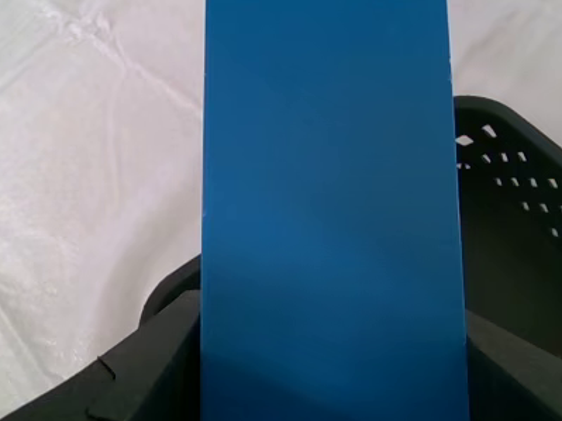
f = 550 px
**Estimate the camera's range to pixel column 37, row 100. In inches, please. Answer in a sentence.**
Looking through the camera, pixel column 37, row 100 is about 16.9 in away.

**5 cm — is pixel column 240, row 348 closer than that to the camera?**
no

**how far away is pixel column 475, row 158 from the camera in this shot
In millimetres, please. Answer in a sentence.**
From the lens, pixel column 475, row 158 is about 283 mm away.

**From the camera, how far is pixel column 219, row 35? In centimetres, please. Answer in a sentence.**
The depth of pixel column 219, row 35 is 8.8 cm.

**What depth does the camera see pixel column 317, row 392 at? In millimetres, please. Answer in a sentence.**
Looking through the camera, pixel column 317, row 392 is about 79 mm away.

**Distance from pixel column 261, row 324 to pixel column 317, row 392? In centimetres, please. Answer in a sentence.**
distance from pixel column 317, row 392 to pixel column 261, row 324 is roughly 1.3 cm

